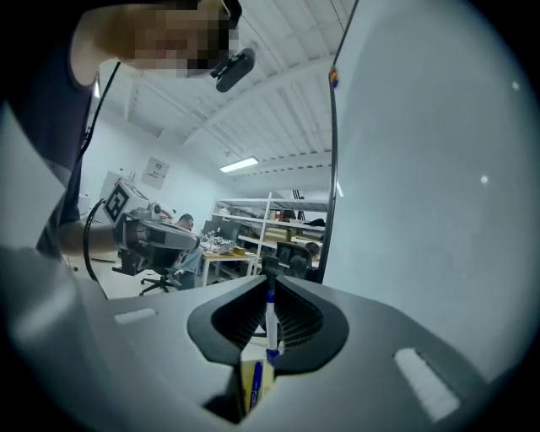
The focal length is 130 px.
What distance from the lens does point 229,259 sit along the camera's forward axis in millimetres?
1714

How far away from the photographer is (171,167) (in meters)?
2.23

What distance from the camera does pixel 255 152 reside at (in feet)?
8.52

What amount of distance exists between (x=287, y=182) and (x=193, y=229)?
255.8 cm

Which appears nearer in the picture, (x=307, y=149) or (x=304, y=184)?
(x=307, y=149)

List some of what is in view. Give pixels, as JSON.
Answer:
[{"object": "blue marker", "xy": [254, 389]}, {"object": "held marker", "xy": [271, 314]}]

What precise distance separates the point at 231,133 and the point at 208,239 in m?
2.05

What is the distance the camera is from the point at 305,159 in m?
2.33

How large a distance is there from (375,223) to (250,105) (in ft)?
6.83

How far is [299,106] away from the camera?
135.5 cm

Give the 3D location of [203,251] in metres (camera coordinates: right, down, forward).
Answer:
(-0.943, 0.505, 1.601)

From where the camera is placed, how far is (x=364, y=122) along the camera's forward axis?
0.13 meters

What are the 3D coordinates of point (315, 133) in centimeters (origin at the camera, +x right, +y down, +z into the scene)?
(67.9, -127.5, 175.5)

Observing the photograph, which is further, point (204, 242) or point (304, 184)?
point (304, 184)

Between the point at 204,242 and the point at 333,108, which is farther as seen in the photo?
the point at 204,242

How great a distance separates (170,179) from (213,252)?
1.95 metres

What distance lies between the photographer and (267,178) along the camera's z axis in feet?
10.93

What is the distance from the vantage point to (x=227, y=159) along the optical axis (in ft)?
9.82
